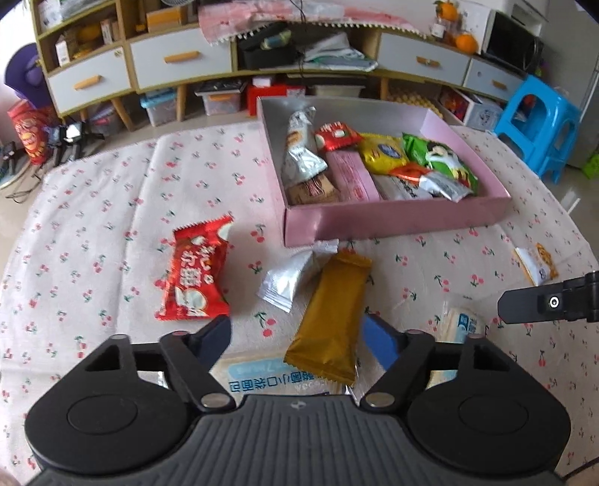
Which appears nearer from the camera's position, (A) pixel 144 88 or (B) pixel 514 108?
(A) pixel 144 88

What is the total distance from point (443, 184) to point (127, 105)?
1.197 m

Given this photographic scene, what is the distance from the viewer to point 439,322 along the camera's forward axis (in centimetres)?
19.2

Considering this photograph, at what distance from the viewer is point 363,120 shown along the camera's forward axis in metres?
0.338

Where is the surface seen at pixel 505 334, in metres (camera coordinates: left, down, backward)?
(-0.181, 0.070, -0.185)

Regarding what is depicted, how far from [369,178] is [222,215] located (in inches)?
5.28

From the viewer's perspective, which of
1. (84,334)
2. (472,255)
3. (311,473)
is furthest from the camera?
(472,255)

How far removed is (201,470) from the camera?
37 mm

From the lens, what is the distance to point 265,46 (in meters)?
0.746

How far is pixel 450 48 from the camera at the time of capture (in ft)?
2.614

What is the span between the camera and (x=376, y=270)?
216 mm

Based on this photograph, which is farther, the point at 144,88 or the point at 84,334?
the point at 144,88

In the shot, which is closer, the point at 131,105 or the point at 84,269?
the point at 84,269

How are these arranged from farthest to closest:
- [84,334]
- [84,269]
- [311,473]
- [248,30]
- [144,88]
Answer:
[144,88]
[248,30]
[84,269]
[84,334]
[311,473]

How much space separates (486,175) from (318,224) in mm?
226

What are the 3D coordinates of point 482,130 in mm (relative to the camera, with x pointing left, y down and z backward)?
(-985, -657, -1129)

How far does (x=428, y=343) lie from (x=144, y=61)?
1.099 meters

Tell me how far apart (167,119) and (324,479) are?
1.214 meters

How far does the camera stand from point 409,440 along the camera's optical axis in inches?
1.78

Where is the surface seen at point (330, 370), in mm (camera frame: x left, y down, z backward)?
(-18, 64, -144)

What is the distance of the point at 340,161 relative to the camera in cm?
24.7

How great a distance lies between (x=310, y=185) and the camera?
21.9 centimetres

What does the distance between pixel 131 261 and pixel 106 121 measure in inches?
42.07
